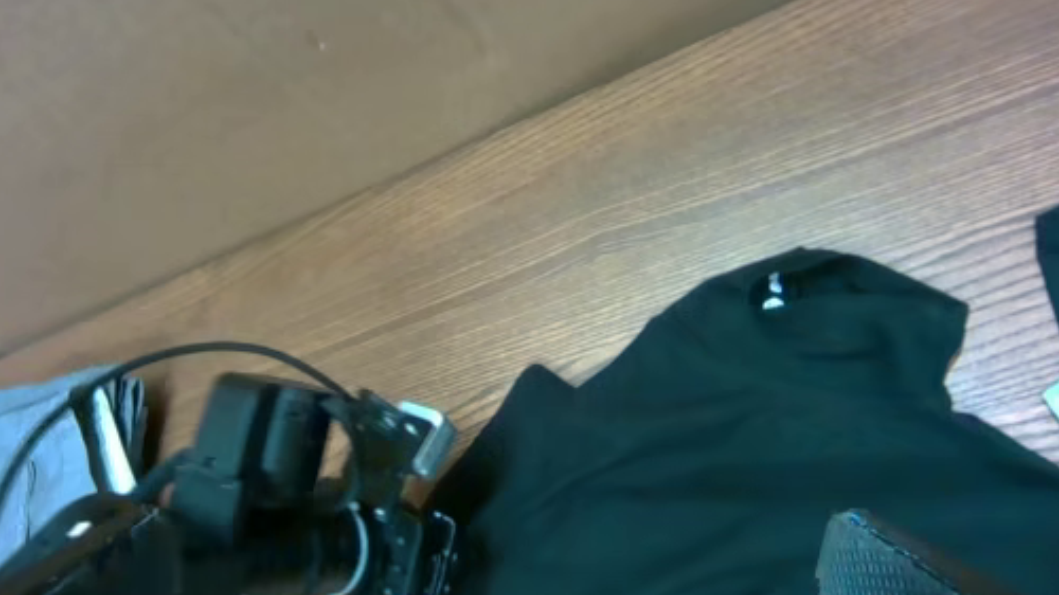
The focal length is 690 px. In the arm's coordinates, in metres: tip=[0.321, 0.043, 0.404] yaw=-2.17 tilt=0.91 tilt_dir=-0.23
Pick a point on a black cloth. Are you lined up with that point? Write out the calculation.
Black cloth: at (642, 490)
Spot straight below the gripper: (769, 576)
Error right in the picture ≈ -0.079 m
Error up in the picture ≈ 0.057 m
Picture right, in the arm's axes = (cos(yaw), sin(yaw)) = (cos(-2.17), sin(-2.17)) = (-0.564, -0.826)
Picture up, in the arm's axes = (-sin(yaw), cos(yaw)) = (0.826, -0.564)
Move = error right × picture right + error up × picture up = -0.079 × (-0.564, -0.826) + 0.057 × (0.826, -0.564) = (0.092, 0.033) m
Target = tip + move = (0.321, 0.043) + (0.092, 0.033) = (0.413, 0.076) m
Length of the move = √(0.092² + 0.033²) = 0.098 m
Lined up (within 0.02 m)? 0.098 ≥ 0.02, so no
